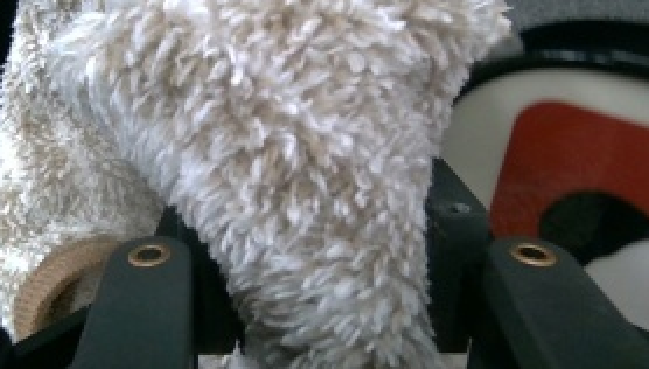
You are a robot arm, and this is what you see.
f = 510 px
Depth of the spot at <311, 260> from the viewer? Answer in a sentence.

Seen from the camera, the spot at <311, 260> lies at a depth of 7.5 centimeters.

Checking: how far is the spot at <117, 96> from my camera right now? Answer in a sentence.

From where the picture was taken, the spot at <117, 96> is about 7.2 centimeters away.

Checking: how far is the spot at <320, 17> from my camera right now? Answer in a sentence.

The distance from the camera to the spot at <320, 17> is 7.4 centimeters.

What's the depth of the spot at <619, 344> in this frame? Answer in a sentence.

The camera sees the spot at <619, 344> at a depth of 6.1 centimeters.

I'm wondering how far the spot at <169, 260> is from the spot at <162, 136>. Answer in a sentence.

As the crow flies, the spot at <162, 136> to the spot at <169, 260> is 1.8 centimeters.

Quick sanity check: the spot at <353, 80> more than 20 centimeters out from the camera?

Nope.

